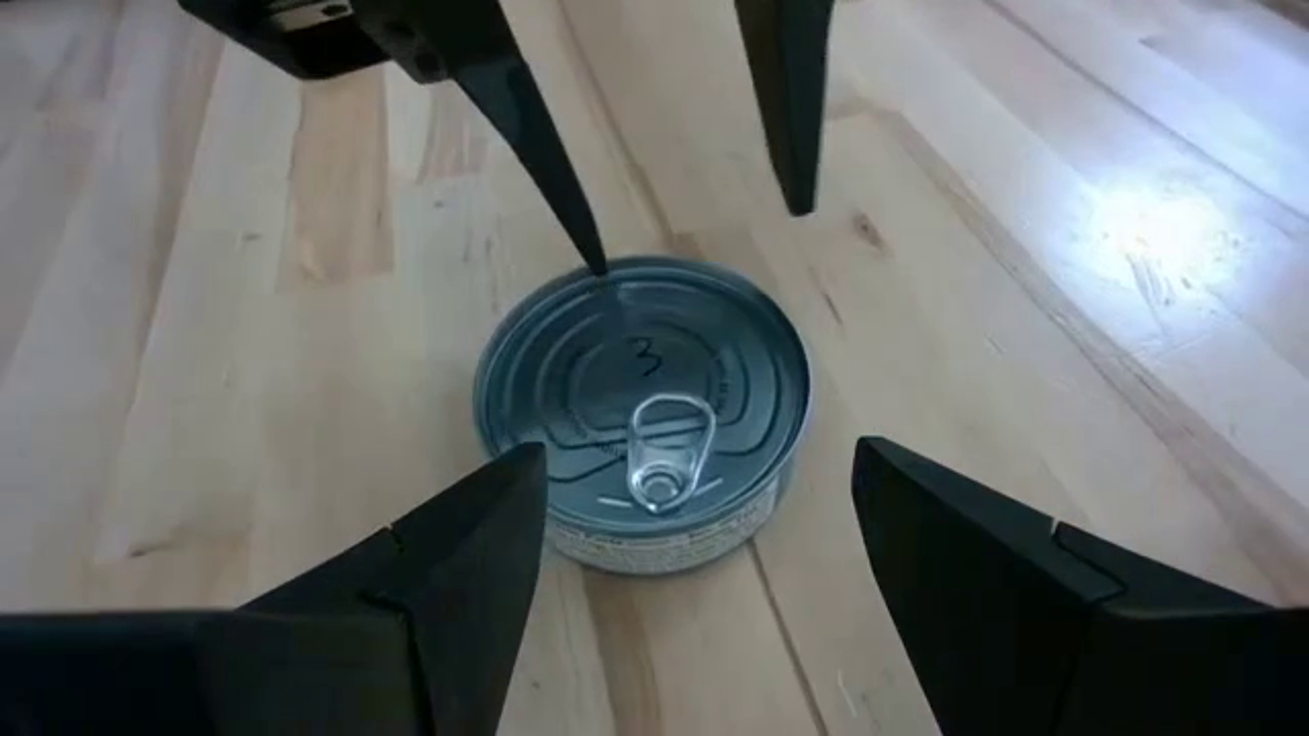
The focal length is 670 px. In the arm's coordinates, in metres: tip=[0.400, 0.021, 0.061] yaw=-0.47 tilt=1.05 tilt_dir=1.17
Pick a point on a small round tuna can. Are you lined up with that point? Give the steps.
Small round tuna can: at (643, 371)
Where the gripper would land if it went straight down: (727, 623)
Error right in the picture: about -0.018 m
Error up in the picture: about 0.057 m
Picture right, in the arm's axes = (cos(yaw), sin(yaw)) = (cos(-0.47), sin(-0.47)) = (0.892, -0.453)
Picture up, in the arm's axes = (-sin(yaw), cos(yaw)) = (0.453, 0.892)
Move = error right * picture right + error up * picture up = -0.018 * (0.892, -0.453) + 0.057 * (0.453, 0.892) = (0.010, 0.059) m
New position = tip + move = (0.400, 0.021) + (0.010, 0.059) = (0.410, 0.080) m
Distance to move = sqrt(0.010^2 + 0.059^2) = 0.060 m
Lined up (within 0.02 m)? 0.060 >= 0.02, so no
